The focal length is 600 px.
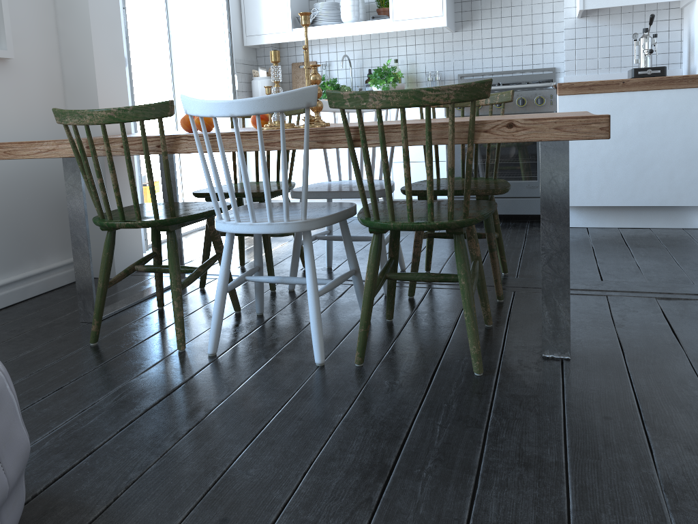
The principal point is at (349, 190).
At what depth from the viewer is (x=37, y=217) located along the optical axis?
2801mm

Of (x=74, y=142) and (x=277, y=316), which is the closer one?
(x=74, y=142)

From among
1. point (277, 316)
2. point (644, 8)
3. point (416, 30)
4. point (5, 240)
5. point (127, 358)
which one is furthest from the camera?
point (416, 30)

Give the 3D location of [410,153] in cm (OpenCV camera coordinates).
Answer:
(43, -26, 423)

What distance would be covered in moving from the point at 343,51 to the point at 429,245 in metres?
2.49

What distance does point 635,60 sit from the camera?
3.78 m

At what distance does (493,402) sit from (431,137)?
2.36ft

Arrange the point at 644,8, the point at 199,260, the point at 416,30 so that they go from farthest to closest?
the point at 416,30 > the point at 644,8 > the point at 199,260

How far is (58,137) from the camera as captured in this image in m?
2.92

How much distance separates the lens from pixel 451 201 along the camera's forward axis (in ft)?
5.50

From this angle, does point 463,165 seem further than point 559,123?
Yes

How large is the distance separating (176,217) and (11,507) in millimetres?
1061

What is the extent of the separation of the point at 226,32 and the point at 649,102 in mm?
2795

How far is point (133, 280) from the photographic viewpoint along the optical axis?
9.73 feet

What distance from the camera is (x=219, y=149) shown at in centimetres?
178

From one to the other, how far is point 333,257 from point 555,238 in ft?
5.39

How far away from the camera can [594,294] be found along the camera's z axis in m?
2.37

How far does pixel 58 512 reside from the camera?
119cm

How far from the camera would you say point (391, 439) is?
1.39 m

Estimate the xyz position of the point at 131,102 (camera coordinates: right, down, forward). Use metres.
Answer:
(-1.19, -0.48, 3.27)

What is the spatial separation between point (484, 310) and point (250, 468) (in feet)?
3.40

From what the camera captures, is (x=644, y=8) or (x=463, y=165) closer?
(x=463, y=165)

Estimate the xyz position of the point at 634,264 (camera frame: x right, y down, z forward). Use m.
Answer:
(1.32, 0.34, 2.78)
